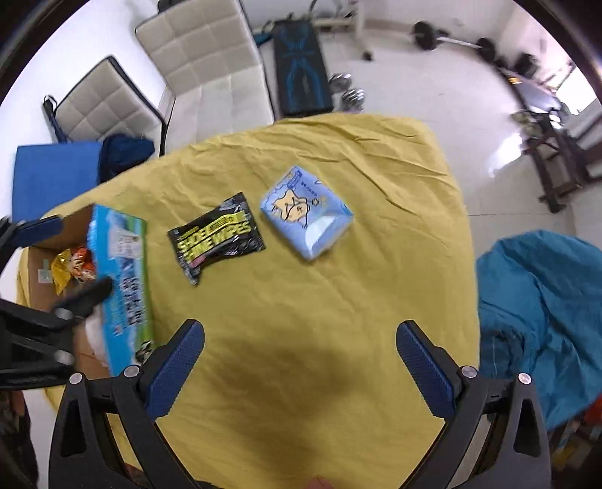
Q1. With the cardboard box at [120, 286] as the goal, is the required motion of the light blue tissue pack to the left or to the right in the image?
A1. left

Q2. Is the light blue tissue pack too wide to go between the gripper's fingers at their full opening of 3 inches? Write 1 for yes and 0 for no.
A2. 1

